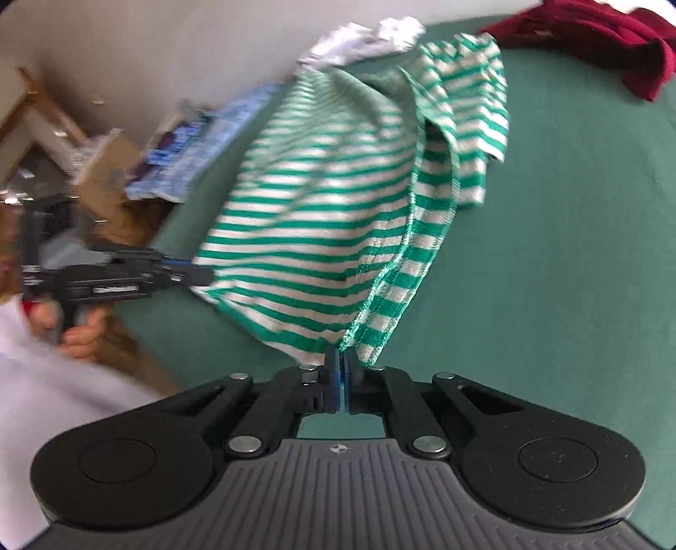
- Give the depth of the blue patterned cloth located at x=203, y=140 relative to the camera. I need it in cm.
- approx. 77.7 centimetres
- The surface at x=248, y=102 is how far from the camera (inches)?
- approx. 30.5 inches
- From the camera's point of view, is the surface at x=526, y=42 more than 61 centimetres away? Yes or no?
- no
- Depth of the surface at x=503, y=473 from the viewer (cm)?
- approx. 4.6 centimetres
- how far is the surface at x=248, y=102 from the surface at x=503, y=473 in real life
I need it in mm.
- approx. 966 millimetres
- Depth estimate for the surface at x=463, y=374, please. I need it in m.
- approx. 0.182 metres
